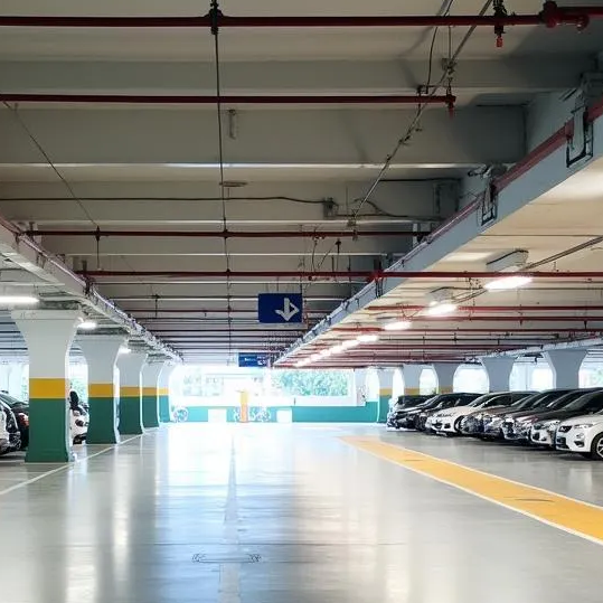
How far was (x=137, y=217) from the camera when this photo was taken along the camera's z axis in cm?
1476

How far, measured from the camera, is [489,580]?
8180 millimetres

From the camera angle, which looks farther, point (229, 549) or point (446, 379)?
point (446, 379)

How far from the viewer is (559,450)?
85.3 feet

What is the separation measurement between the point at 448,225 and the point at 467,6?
599 cm

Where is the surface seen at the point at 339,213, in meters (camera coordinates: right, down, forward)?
(0.48, -1.13, 14.17)

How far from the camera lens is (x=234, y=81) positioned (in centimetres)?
907

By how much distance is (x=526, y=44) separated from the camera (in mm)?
8978

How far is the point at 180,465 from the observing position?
21.2 m

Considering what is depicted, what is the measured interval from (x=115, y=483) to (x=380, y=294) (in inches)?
222

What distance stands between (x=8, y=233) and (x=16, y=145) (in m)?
3.42

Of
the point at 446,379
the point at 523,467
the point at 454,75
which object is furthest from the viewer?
the point at 446,379

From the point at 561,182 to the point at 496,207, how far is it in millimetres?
2040

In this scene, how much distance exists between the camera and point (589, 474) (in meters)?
19.1

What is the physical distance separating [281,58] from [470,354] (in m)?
38.4

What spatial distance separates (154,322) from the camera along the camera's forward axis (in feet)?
109

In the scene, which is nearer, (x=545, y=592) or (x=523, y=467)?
(x=545, y=592)

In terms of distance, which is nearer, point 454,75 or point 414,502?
point 454,75

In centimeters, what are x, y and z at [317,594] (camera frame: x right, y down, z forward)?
(11, 203, 757)

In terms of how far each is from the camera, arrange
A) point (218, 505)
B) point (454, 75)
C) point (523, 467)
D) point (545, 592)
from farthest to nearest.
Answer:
point (523, 467) > point (218, 505) > point (454, 75) > point (545, 592)

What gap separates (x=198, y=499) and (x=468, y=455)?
1239 centimetres

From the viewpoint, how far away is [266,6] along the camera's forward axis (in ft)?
25.6

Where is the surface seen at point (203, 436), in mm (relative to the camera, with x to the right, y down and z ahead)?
(-3444, 4733, 38020)
